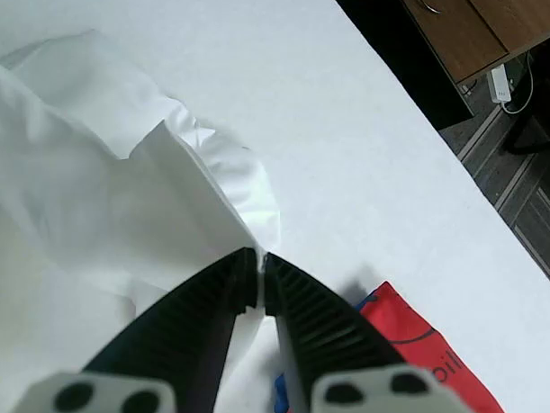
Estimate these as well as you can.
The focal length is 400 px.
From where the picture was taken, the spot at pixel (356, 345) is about 9.1 cm away.
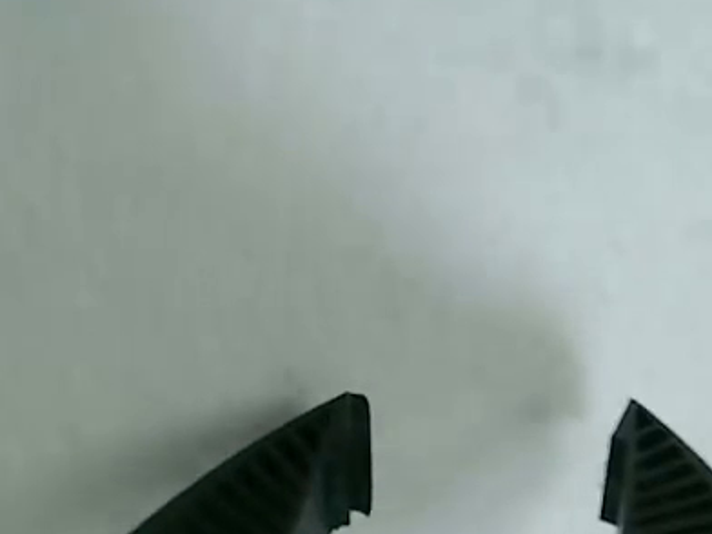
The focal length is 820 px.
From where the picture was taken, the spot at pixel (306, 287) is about 13.0 cm away.
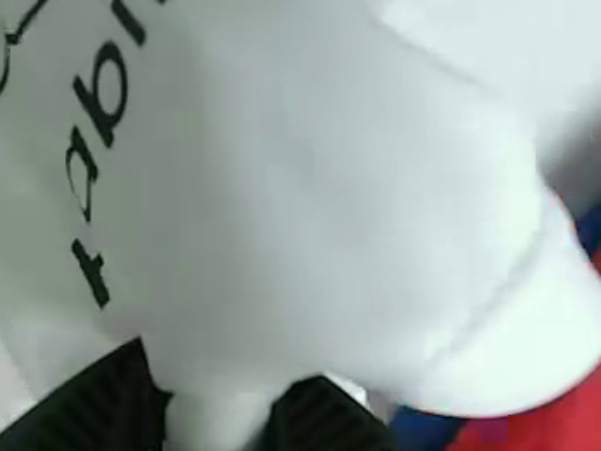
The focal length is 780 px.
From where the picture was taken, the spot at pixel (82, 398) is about 11.1 cm away.
